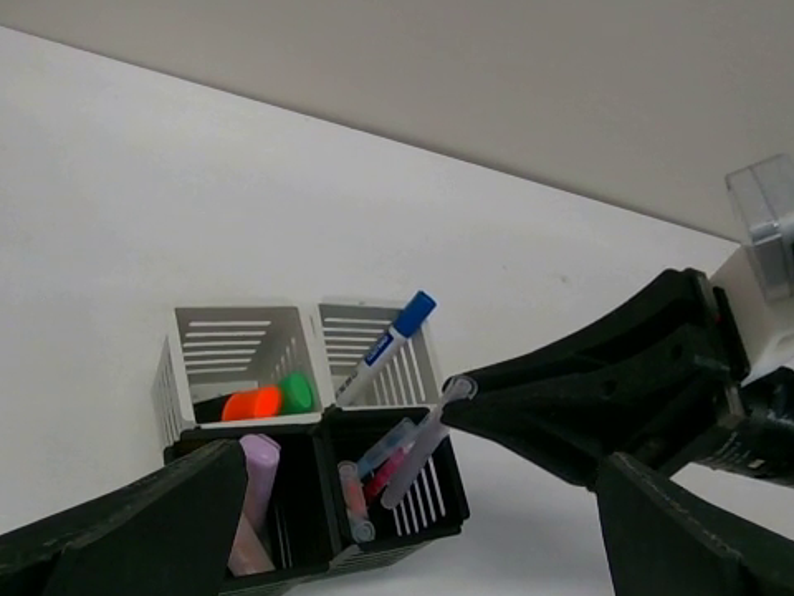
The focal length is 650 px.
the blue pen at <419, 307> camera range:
17.5 inches
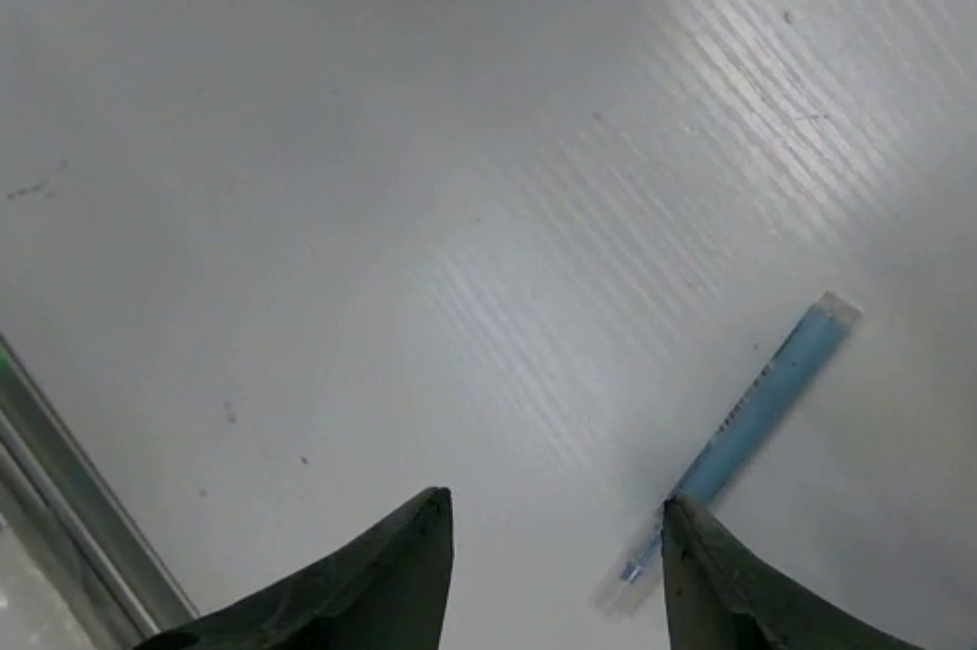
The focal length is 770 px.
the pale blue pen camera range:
7.9 inches
